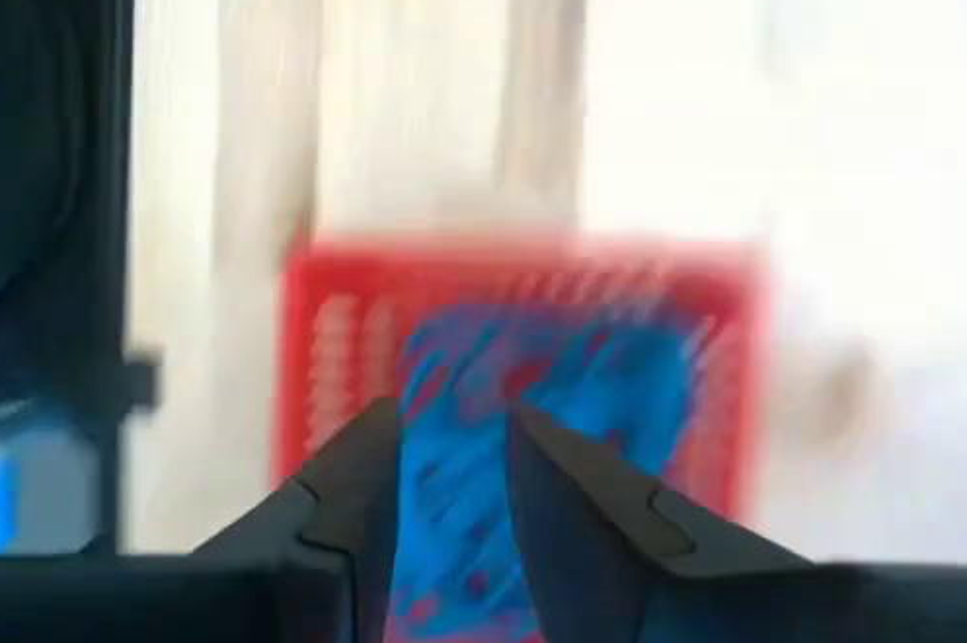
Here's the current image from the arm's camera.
Input: How far forward, along the gripper's axis, is the red basket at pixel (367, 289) from the tips of the jaws?
Output: To be level with the red basket, the gripper must still advance 8.4 centimeters.
Input: If I wanted my jaws lined up with the red basket, how far would I slide sideways?
Output: The lateral move that lines the hand up with the red basket is 2.0 centimeters to the left.
